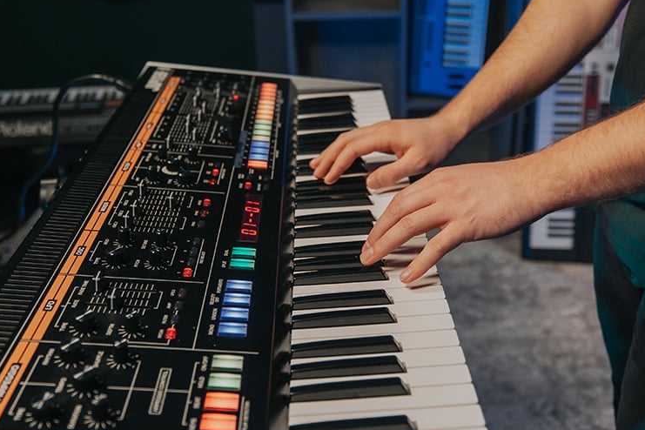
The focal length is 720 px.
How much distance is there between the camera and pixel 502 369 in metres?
2.11

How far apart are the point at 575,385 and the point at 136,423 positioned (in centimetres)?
166

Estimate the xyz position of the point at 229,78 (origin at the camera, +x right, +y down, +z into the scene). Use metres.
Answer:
(-0.19, -0.28, 1.51)

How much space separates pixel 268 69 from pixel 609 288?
227 cm

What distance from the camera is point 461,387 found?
75cm

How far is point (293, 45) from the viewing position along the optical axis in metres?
2.70

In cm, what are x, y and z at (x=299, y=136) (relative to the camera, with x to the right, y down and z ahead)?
(-4, -14, 132)

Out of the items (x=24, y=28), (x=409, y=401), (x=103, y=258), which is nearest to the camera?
(x=409, y=401)

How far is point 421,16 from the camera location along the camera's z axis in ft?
8.87

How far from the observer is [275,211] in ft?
3.46

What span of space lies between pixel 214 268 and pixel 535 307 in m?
1.73

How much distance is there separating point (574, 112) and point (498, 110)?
4.79ft

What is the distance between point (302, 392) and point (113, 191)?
18.9 inches

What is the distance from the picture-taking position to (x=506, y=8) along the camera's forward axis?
261cm

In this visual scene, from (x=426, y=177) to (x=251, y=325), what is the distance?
0.91 ft

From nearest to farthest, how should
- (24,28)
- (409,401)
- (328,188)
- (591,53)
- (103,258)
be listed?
(409,401), (103,258), (328,188), (591,53), (24,28)

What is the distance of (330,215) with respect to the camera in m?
1.05

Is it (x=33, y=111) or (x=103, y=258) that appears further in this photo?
(x=33, y=111)

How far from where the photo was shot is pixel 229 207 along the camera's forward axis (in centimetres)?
105

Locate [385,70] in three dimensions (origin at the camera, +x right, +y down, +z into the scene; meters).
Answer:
(0.27, -0.62, 3.08)

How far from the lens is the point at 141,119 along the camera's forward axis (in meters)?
1.28

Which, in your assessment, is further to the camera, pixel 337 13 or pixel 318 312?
pixel 337 13
